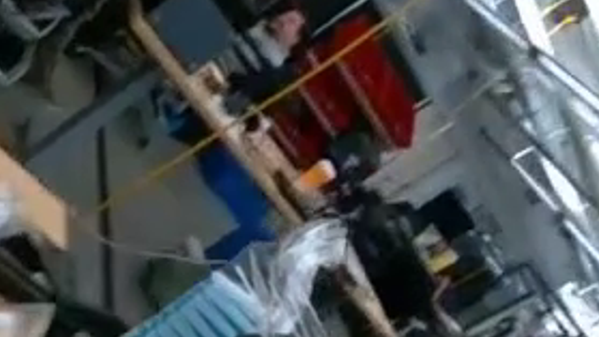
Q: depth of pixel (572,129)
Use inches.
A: 182.7 in
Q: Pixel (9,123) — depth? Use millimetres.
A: 2426 mm
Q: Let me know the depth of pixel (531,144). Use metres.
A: 4.736 m
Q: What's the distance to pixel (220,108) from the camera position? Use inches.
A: 87.4 in
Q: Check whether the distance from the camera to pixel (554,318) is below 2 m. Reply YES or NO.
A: NO
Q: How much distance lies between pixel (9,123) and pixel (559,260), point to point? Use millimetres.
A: 3678 mm
